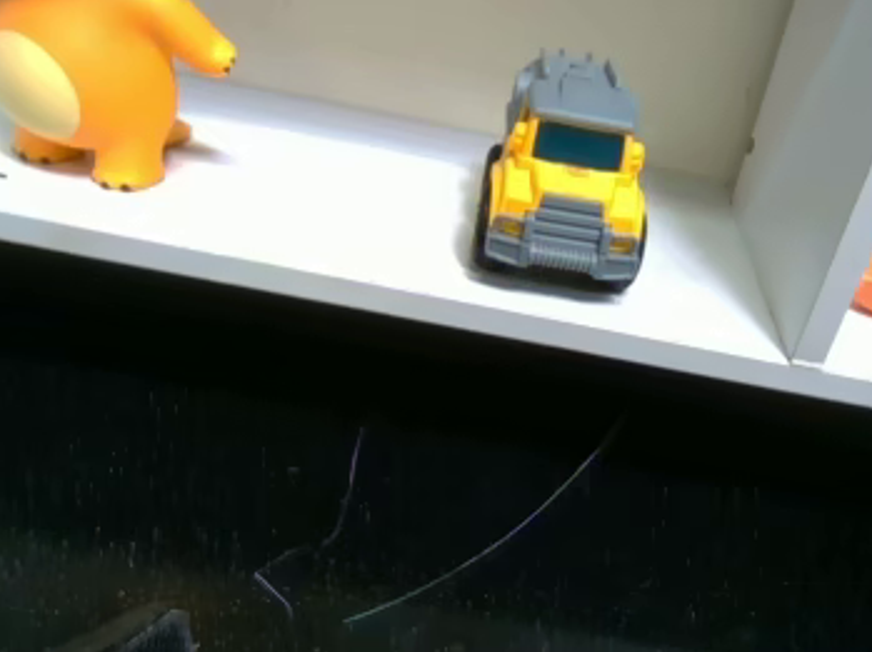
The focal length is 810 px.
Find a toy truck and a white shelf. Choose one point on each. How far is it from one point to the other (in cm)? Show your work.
Toy truck: at (563, 171), depth: about 28.9 cm
White shelf: at (326, 218), depth: about 33.1 cm
Gap in the image plane: about 9.6 cm
Depth gap = 33.1 - 28.9 = 4.2 cm
Distance = sqrt(gap in the image plane^2 + depth gap^2) = sqrt(9.6^2 + 4.2^2) = 10.5 cm
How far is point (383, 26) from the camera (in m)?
0.422
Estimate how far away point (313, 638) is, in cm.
27.7
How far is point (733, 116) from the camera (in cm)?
43.1
